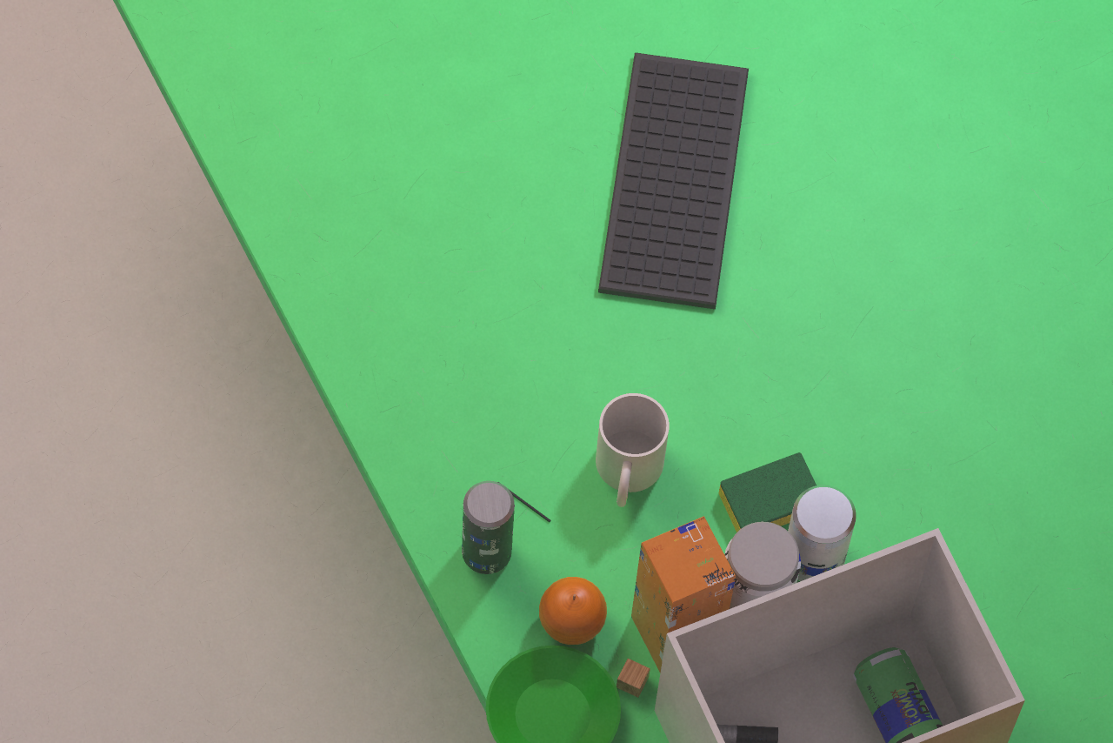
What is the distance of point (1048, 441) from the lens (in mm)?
4256

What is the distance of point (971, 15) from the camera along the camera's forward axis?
448.0 centimetres

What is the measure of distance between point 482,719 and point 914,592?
33.41 inches

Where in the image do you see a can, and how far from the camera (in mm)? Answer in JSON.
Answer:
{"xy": [822, 529], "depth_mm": 4070}

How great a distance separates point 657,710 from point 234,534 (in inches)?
37.22

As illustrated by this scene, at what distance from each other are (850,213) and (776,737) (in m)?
0.63

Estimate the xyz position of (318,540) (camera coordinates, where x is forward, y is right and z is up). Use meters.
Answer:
(4.876, -0.295, -0.210)

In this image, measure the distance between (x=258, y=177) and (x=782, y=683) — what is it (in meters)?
0.82

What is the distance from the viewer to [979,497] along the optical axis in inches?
166.33

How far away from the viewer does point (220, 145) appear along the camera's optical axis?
14.356ft

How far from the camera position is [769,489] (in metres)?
4.19

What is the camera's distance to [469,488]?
4.21m

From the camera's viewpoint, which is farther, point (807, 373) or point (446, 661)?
point (446, 661)

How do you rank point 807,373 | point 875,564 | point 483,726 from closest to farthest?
point 875,564
point 807,373
point 483,726

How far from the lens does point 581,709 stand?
4102 mm

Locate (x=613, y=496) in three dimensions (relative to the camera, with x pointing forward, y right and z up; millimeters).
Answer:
(4211, 61, -134)

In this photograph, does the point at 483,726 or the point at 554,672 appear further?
the point at 483,726

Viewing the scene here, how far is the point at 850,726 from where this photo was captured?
4105 millimetres
